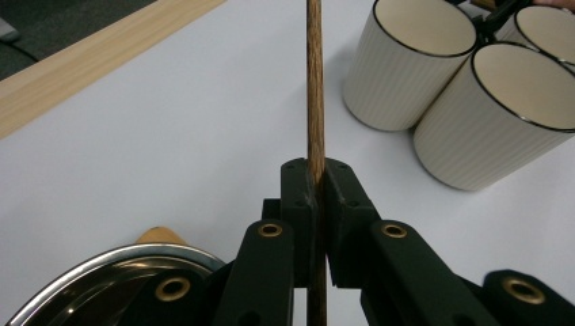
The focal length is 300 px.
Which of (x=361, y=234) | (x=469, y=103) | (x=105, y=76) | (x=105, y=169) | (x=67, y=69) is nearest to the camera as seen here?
(x=361, y=234)

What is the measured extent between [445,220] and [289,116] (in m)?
0.168

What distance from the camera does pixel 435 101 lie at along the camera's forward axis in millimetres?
257

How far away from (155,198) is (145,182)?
0.017 metres

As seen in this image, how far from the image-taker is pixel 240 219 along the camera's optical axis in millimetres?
230

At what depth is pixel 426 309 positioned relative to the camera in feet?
0.160

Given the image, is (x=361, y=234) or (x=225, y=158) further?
(x=225, y=158)

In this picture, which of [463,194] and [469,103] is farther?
[463,194]

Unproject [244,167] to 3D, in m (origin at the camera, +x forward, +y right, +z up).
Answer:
(0.254, -0.037, -0.004)

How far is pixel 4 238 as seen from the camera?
0.204m

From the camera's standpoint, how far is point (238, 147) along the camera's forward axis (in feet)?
0.867

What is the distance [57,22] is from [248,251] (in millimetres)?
1748

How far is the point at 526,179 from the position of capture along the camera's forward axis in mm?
284

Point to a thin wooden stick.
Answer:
(315,82)

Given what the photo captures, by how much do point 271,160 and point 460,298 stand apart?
216mm

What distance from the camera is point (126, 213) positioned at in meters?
0.222

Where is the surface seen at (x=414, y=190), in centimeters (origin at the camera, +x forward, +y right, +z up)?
(26.2, 11.3, -2.5)

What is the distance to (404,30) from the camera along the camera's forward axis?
0.278 metres
